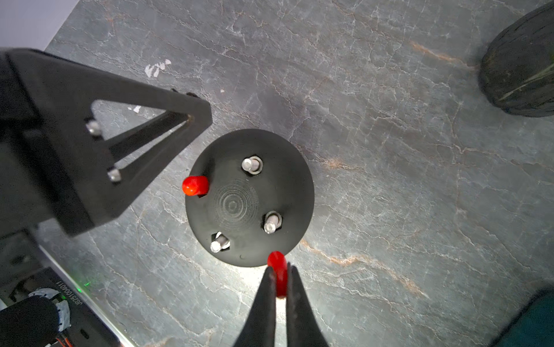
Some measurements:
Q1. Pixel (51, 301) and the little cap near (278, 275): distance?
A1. Around 357mm, point to point.

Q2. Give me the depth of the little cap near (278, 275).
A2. It's roughly 89mm from the lens.

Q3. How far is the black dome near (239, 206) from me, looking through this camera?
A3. I'd estimate 133mm.

